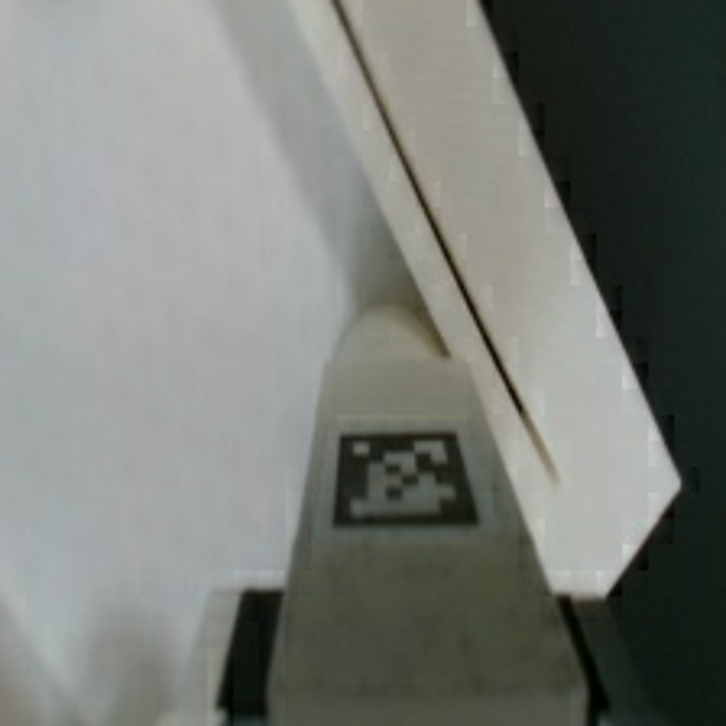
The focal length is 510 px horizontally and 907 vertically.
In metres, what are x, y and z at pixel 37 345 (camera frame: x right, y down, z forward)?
(-0.087, -0.002, 0.135)

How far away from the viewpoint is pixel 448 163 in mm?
105

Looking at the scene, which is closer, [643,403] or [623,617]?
[643,403]

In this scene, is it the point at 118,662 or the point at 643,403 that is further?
the point at 118,662

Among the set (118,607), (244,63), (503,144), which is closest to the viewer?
(503,144)

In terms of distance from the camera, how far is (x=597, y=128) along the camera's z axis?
0.430 ft

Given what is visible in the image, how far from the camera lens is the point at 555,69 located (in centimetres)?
12.9

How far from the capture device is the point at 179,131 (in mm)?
128

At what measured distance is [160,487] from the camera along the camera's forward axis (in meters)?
0.141

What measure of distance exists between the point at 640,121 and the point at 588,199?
0.054ft

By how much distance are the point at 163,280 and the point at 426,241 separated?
0.230ft

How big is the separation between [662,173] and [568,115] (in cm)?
2.7

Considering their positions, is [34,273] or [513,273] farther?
[34,273]

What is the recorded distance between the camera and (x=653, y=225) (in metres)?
0.135

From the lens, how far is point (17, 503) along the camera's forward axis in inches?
5.56

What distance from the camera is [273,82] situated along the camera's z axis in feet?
0.414

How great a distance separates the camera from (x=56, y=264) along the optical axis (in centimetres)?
13.2

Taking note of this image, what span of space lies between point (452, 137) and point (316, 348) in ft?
0.166

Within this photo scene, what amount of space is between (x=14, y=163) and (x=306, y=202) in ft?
0.239

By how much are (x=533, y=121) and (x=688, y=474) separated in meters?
0.072

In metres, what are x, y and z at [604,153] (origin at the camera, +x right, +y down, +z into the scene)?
(0.061, -0.029, 0.132)

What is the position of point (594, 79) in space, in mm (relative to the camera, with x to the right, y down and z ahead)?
(57, -39, 130)

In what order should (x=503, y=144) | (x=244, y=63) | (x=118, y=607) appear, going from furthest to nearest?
(x=118, y=607) → (x=244, y=63) → (x=503, y=144)
